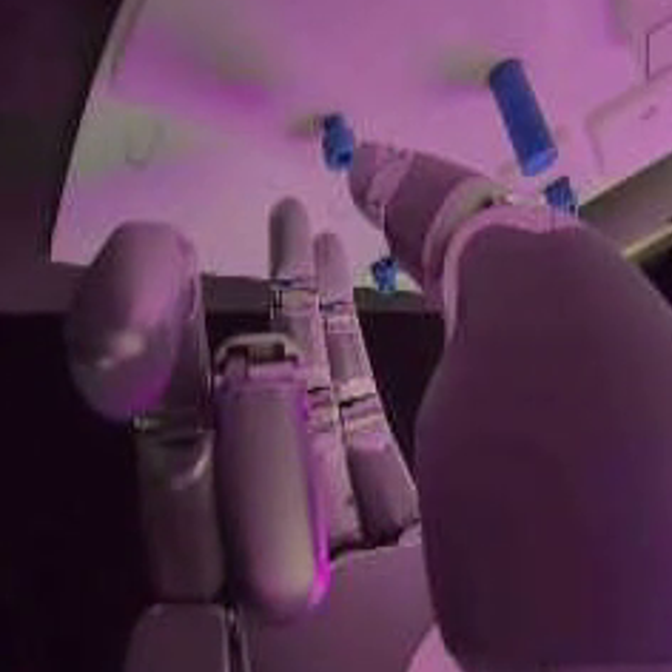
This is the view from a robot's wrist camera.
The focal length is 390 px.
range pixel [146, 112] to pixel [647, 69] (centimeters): 21.8
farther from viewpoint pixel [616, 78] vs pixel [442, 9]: pixel [616, 78]
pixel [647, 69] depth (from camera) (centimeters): 12.3
